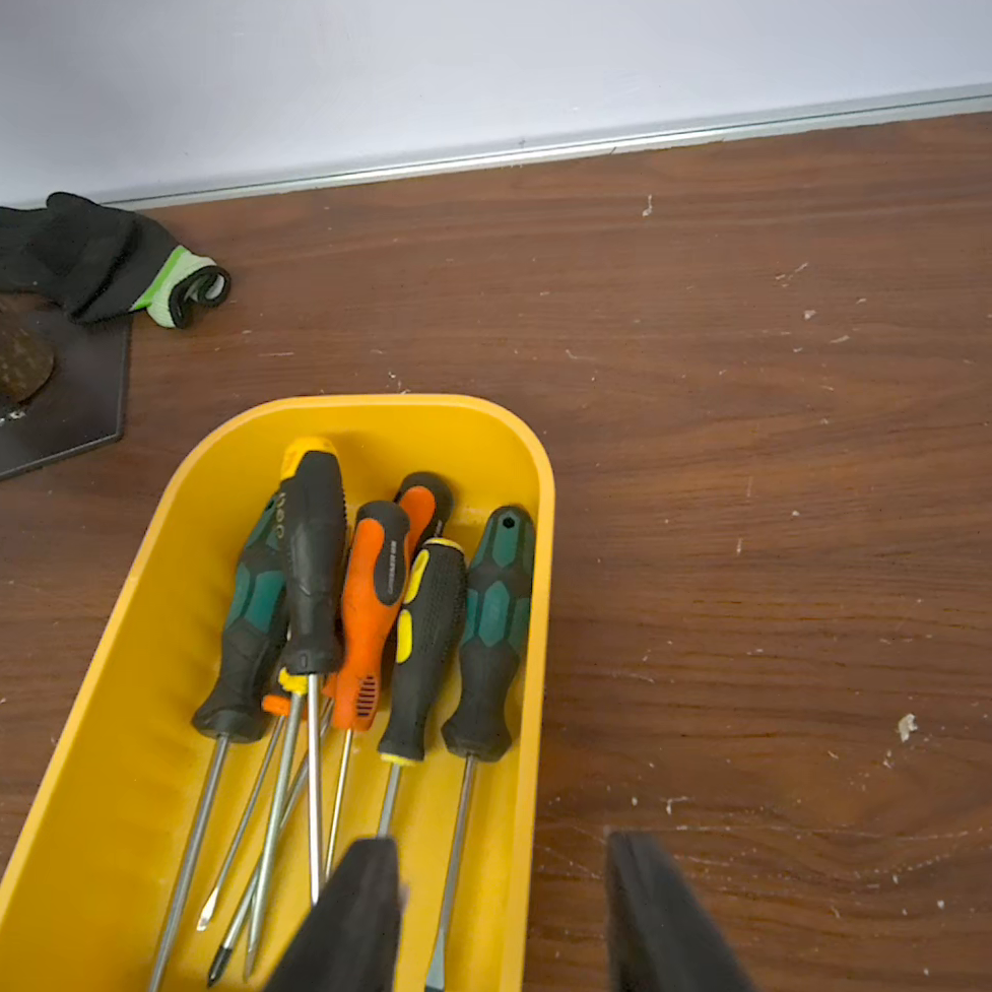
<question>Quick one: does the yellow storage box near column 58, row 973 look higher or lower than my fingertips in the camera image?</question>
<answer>lower</answer>
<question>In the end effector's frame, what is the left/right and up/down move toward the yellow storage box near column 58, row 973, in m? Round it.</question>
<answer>left: 0.14 metres; down: 0.15 metres</answer>
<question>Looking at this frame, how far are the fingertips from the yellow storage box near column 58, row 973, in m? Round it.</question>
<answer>roughly 0.21 metres</answer>
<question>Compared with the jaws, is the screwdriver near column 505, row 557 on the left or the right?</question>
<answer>right</answer>
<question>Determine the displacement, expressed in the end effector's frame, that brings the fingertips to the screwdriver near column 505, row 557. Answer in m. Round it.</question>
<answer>right: 0.01 metres; down: 0.07 metres; forward: 0.19 metres</answer>
